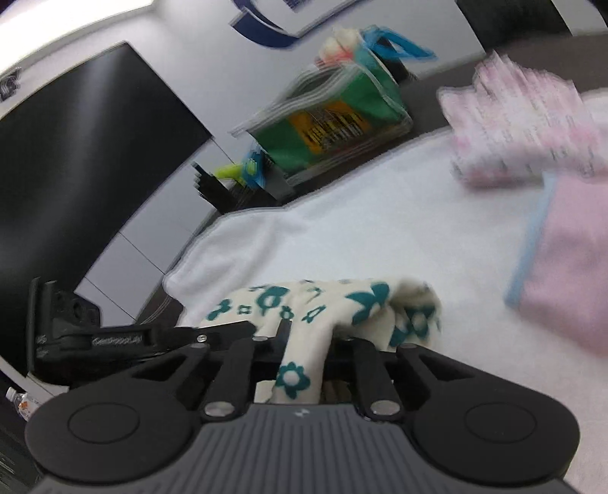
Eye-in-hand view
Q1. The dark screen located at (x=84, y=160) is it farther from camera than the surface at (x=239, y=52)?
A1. nope

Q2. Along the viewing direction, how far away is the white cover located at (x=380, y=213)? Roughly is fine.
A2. The camera is 1 ft from the white cover located at (x=380, y=213).

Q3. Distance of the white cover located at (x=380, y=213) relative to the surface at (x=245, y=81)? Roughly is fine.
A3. Estimated: 9 ft.

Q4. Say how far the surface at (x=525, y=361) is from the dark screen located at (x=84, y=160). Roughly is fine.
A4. Around 8 ft.

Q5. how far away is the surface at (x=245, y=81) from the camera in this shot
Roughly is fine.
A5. Somewhere near 7 ft.

